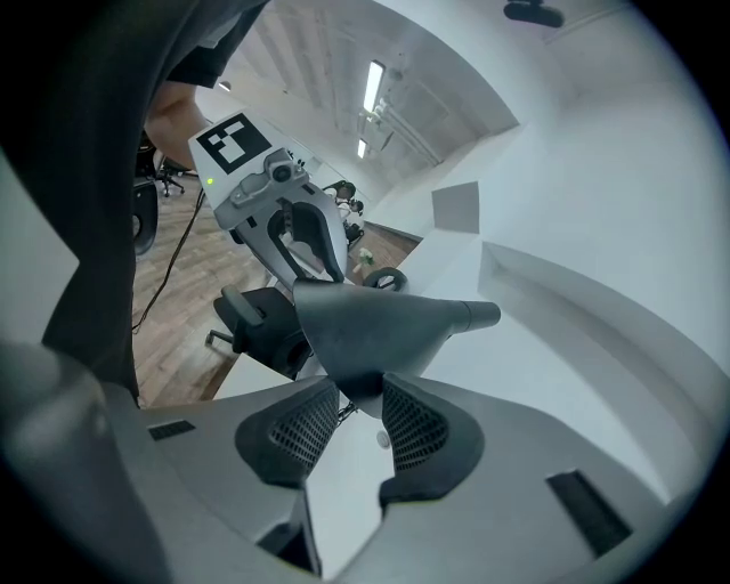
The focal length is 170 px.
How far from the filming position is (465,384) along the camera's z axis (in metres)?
0.474

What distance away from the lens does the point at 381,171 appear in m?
5.113

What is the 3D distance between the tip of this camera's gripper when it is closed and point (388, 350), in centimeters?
2.8

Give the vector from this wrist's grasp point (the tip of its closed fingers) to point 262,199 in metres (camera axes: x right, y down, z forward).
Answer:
(-0.087, -0.139, 0.030)

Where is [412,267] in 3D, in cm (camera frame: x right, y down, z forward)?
(24.7, -11.8, 85.8)

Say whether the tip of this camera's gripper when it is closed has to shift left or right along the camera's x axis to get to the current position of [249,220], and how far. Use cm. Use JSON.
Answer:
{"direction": "left", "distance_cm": 10.1}

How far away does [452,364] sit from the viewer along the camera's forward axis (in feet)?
1.848

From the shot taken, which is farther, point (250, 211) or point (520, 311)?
point (520, 311)

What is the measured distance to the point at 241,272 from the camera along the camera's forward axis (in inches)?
66.98

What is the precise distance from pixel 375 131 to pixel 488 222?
3.714 m

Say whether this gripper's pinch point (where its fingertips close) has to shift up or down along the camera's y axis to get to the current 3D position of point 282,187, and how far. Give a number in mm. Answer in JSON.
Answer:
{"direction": "up", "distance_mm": 151}

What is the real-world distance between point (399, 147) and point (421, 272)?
3.882 meters

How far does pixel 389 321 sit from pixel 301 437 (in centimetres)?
9.0

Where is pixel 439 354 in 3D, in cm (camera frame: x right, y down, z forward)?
(30.3, 25.5, 63.5)

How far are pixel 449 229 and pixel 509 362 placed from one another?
0.640m

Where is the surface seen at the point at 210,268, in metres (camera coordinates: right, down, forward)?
(-1.548, -0.222, 1.398)

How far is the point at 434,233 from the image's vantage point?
89.9cm

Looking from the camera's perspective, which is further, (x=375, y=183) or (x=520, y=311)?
(x=375, y=183)

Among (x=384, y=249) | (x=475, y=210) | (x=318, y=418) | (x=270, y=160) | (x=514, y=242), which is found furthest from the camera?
(x=384, y=249)

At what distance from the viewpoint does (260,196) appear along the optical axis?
0.438ft

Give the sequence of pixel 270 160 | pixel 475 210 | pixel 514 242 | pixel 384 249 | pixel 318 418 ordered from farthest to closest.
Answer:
pixel 384 249
pixel 475 210
pixel 514 242
pixel 270 160
pixel 318 418

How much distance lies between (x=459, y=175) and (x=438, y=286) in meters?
0.567

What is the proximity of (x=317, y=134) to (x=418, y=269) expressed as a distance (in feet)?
22.403

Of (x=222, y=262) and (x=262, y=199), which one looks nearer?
(x=262, y=199)

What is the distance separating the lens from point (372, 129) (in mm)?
2767

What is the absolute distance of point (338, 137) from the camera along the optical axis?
474.1 cm

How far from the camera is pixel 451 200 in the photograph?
706 millimetres
